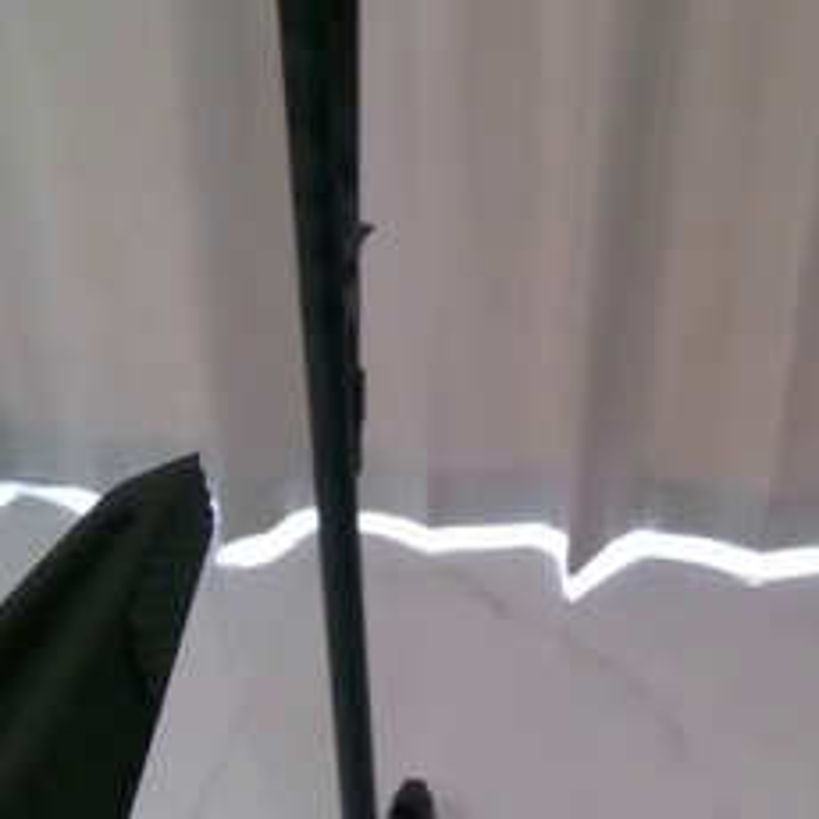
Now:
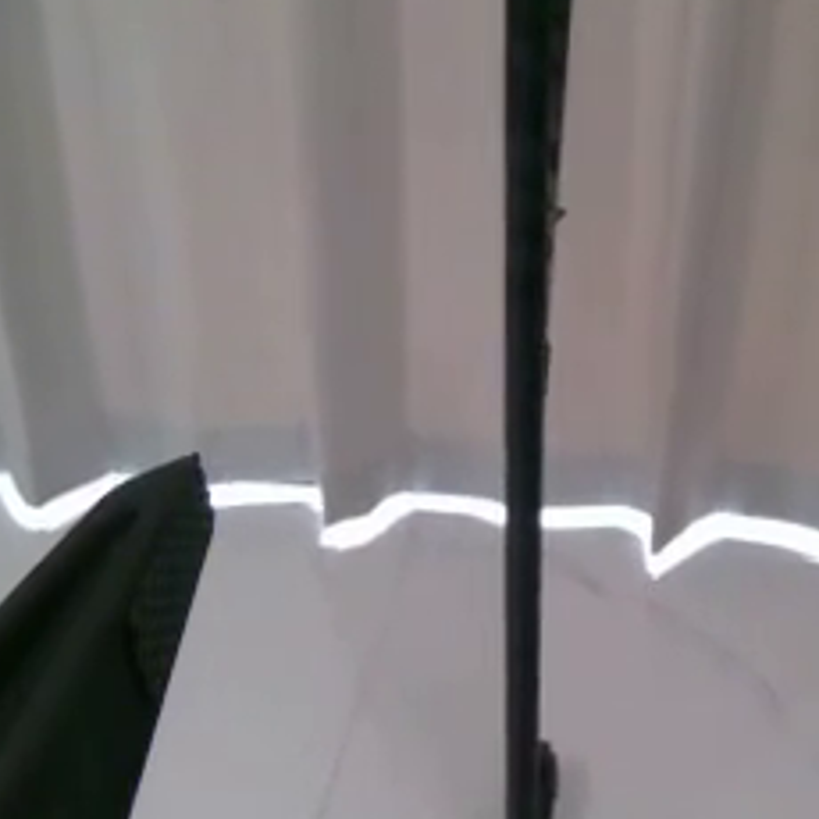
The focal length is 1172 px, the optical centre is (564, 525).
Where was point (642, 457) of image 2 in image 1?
[557, 472]
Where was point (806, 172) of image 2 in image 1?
[720, 177]
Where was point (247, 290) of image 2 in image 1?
[138, 294]
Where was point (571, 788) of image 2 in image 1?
out of view
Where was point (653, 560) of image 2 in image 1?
[570, 582]
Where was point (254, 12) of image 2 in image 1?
[133, 2]
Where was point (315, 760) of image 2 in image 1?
[180, 796]
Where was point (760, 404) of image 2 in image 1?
[678, 419]
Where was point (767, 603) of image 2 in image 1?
[681, 629]
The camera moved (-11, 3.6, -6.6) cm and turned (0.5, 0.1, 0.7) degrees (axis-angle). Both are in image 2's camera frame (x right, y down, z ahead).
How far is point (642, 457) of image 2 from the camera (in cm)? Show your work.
Match in image 1: (557, 472)
Lens distortion: small
With the camera's turn undone = (557, 472) rotated by (-0.5, -0.1, -0.7) degrees = (554, 482)
Disparity in x = 554 - 642 = -88 px
Pixels from centre = 554 - 564 = -10 px
Depth = (focal length * move right - pixels from centre * move ahead) / disparity = (1172 * (-11) - (-10) * (-6.6)) / (-88) = (-12892 - 66) / (-88) = -12958 / (-88) = 147.2 cm
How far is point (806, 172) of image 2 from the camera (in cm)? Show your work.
Match in image 1: (720, 177)
Lens distortion: small
With the camera's turn undone = (720, 177) rotated by (-0.5, -0.1, -0.7) degrees = (713, 186)
Disparity in x = 713 - 806 = -93 px
Pixels from centre = 713 - 564 = 149 px
Depth = (focal length * move right - pixels from centre * move ahead) / disparity = (1172 * (-11) - 149 * (-6.6)) / (-93) = (-12892 - (-983.4)) / (-93) = -11908.6 / (-93) = 128.0 cm
